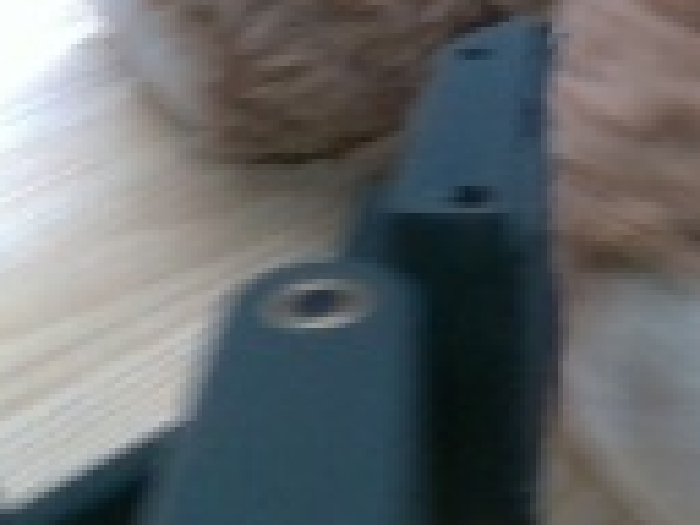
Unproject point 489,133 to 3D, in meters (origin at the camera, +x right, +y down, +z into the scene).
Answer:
(0.011, -0.010, 0.090)

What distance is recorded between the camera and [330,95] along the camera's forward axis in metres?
0.248

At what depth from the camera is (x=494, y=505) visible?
8.8cm

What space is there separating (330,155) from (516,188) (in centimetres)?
19.5

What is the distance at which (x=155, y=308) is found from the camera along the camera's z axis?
0.254m

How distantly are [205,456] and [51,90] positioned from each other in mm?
238

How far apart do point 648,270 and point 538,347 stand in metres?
0.081

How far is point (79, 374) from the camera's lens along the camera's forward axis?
0.805 feet

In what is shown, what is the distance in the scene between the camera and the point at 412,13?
9.23 inches

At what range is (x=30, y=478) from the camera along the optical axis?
23.1cm

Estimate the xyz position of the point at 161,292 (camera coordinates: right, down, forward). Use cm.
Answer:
(-3.6, 0.5, 25.7)

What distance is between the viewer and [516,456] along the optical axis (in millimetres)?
86

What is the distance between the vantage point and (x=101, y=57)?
300 millimetres

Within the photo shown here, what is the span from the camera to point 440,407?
85mm

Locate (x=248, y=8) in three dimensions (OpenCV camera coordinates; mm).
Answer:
(-19, -51, 243)
